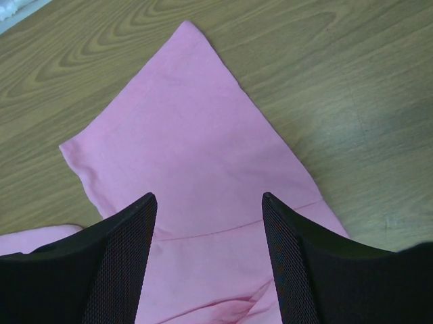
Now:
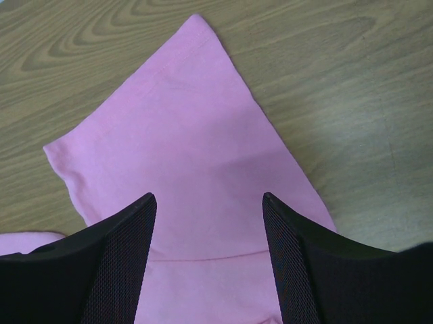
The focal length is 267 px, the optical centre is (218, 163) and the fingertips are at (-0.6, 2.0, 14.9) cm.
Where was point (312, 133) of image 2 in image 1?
[292, 112]
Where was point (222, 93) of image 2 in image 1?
[213, 85]
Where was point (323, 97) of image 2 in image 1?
[299, 81]
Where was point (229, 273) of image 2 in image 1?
[231, 244]
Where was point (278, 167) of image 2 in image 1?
[266, 145]
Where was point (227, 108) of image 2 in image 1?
[219, 98]
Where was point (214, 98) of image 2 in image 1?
[207, 90]
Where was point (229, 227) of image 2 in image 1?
[228, 203]
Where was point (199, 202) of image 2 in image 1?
[201, 183]
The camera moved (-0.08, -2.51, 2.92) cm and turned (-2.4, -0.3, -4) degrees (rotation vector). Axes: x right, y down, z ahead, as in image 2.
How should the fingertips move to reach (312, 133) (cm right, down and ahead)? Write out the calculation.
Same point in image 1: (292, 112)
Lens distortion: small
With the camera's turn undone = (292, 112) rotated by (2.4, 0.3, 4) degrees = (298, 106)
Shift in y = 106 - 133 = -27 px
Pixels from centre = 106 - 163 = -57 px
Depth = (focal length * move down - pixels from centre * move ahead) / shift = (267 * (-2.51) - (-57) * 2.92) / (-27) = (-670.17 - (-166.44)) / (-27) = -503.73 / (-27) = 18.7 cm
Right of the camera = (x - centre x) * depth / focal length = (312 - 218) * 18.7 / 267 = 6.6 cm
Down from the camera = (y - centre y) * depth / focal length = (133 - 163) * 18.7 / 267 = -2.1 cm
From the fingertips = (right, down, depth) - fingertips = (6.6, -2.1, 18.7) - (-0.6, 2.0, 14.9) = (7.2, -4.1, 3.8) cm
Between the fingers? no
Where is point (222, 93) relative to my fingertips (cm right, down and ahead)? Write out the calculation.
Same point in image 1: (213, 85)
Lens distortion: small
With the camera's turn undone = (213, 85) rotated by (2.4, 0.3, 4) degrees = (220, 73)
Shift in y = 73 - 93 = -20 px
Pixels from centre = 73 - 163 = -90 px
Depth = (focal length * move down - pixels from centre * move ahead) / shift = (267 * (-2.51) - (-90) * 2.92) / (-20) = (-670.17 - (-262.8)) / (-20) = -407.37 / (-20) = 20.4 cm
Right of the camera = (x - centre x) * depth / focal length = (222 - 218) * 20.4 / 267 = 0.3 cm
Down from the camera = (y - centre y) * depth / focal length = (93 - 163) * 20.4 / 267 = -5.3 cm
From the fingertips = (right, down, depth) - fingertips = (0.3, -5.3, 20.4) - (-0.6, 2.0, 14.9) = (0.9, -7.3, 5.5) cm
Between the fingers? no
